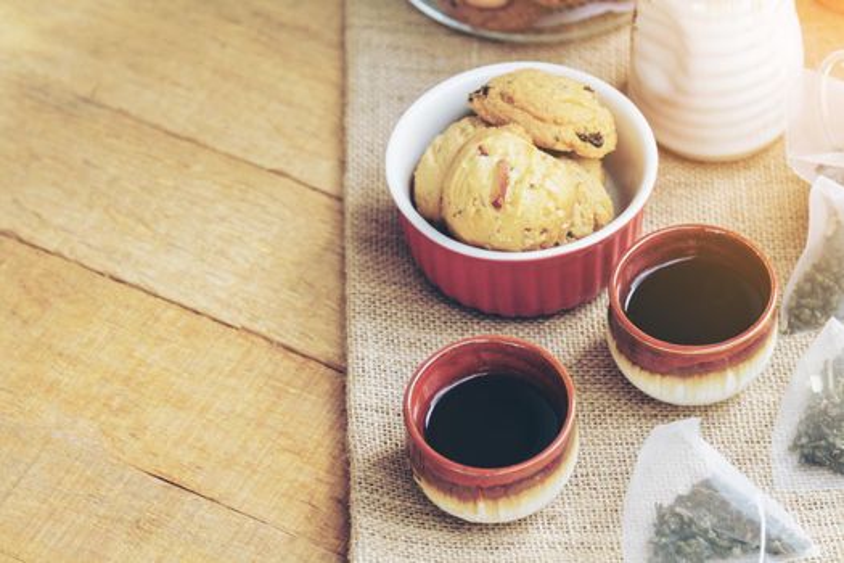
Query: Tell me the distance between the brown ceramic tea cup at (500,480) and the red ceramic ramekin at (521,269). Answer in inches. Digits only.
Result: 3.5
Query: Is distance camera to the red ceramic ramekin at (521,269) smaller than 50 in? (Y/N)
Result: Y
Query: What is the direct line distance between the cookie at (520,195) and the spot at pixel (425,235) in inches? Digits only.
Result: 1.7
